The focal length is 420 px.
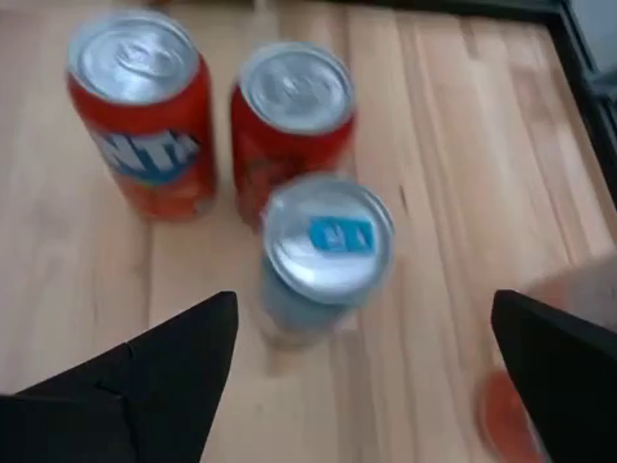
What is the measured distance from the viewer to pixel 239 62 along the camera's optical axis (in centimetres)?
35.4

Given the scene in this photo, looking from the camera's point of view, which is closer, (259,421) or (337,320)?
(337,320)

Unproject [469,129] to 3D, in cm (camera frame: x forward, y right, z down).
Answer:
(36.5, 14.4, -9.1)

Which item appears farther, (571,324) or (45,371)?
(45,371)

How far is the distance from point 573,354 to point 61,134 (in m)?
0.34

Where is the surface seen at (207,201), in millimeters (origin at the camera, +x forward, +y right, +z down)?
(288, -68, -20)

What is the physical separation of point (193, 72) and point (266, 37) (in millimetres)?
199

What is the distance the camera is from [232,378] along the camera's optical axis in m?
0.26

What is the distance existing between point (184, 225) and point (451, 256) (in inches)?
7.75

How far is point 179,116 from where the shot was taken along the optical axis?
0.20 meters

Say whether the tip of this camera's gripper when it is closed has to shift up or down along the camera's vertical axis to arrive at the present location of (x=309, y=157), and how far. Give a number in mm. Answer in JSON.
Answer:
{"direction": "up", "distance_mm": 55}

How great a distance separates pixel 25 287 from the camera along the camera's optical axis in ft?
0.86

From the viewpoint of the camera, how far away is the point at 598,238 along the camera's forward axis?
0.34 metres

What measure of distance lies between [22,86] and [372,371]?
1.056 feet

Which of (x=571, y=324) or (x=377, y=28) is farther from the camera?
(x=377, y=28)

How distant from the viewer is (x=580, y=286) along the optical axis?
9.55 inches

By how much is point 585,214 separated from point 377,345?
226mm

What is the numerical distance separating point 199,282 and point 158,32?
0.15m

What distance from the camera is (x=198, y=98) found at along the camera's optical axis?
0.20 metres

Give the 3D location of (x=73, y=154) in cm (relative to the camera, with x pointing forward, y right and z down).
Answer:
(30.1, -16.4, -5.3)

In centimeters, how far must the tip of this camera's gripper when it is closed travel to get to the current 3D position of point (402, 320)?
19.2

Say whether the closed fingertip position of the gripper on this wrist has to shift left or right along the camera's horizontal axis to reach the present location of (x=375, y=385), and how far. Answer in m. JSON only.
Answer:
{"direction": "right", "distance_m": 0.028}

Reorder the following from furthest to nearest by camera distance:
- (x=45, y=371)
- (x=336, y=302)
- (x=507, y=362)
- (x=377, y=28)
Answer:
(x=377, y=28) → (x=45, y=371) → (x=336, y=302) → (x=507, y=362)

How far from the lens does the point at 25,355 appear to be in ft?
0.81

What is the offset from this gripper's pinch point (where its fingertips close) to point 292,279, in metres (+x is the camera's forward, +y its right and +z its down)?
(0.044, -0.022, -0.002)

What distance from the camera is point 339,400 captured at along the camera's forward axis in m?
0.26

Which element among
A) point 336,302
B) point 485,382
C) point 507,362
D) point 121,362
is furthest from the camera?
point 485,382
